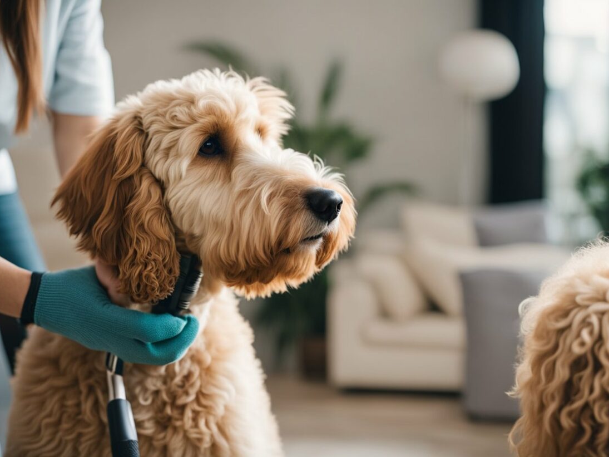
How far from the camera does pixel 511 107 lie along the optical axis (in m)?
5.02

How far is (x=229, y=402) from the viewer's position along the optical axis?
1.18 m

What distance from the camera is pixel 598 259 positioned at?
0.89 meters

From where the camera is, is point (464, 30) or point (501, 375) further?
point (464, 30)

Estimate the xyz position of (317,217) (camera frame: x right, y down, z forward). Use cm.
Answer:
(2, -2, 109)

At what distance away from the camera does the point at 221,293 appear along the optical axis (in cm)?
129

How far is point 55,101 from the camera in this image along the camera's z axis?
1414 millimetres

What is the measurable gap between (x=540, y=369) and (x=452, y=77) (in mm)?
3909

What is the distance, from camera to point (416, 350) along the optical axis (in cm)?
368

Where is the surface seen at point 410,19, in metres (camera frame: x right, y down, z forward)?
(0.85, -1.68, 5.20)

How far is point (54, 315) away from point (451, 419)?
2.70m

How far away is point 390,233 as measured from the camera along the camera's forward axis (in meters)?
4.60

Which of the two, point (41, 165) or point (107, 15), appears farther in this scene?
point (107, 15)

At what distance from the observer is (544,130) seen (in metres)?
4.91

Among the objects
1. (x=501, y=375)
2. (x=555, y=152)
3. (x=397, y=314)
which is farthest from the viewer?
(x=555, y=152)

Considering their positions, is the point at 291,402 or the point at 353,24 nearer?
the point at 291,402

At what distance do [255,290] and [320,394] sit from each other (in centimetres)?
293

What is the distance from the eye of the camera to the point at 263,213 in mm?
1097

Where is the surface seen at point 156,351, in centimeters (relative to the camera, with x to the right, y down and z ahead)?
(-25, 20, 106)

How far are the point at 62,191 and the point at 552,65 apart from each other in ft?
15.3

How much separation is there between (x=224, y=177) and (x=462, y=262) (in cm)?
266

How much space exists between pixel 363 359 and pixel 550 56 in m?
2.87

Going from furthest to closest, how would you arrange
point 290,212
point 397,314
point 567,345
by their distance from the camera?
1. point 397,314
2. point 290,212
3. point 567,345
